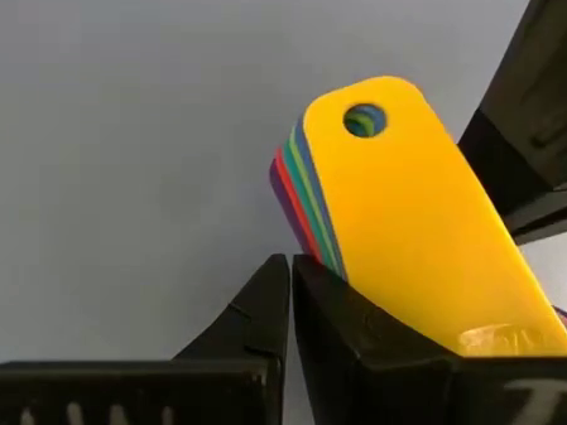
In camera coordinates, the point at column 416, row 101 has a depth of 3.4 inches.
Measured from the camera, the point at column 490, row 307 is 3.1 inches away.
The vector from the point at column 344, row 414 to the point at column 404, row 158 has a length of 1.9 inches.
